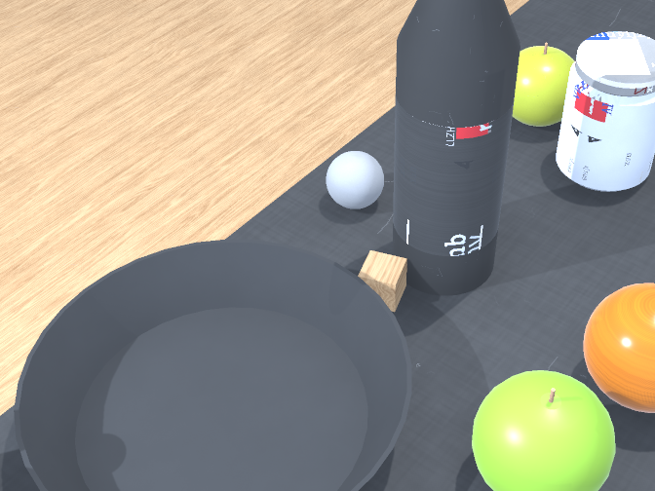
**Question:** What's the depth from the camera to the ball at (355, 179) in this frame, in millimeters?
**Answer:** 733

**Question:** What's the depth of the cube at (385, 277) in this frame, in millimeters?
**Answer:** 671

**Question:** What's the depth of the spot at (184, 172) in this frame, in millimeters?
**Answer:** 1831

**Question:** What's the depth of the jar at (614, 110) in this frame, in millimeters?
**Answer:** 711

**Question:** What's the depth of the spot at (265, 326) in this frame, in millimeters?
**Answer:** 673

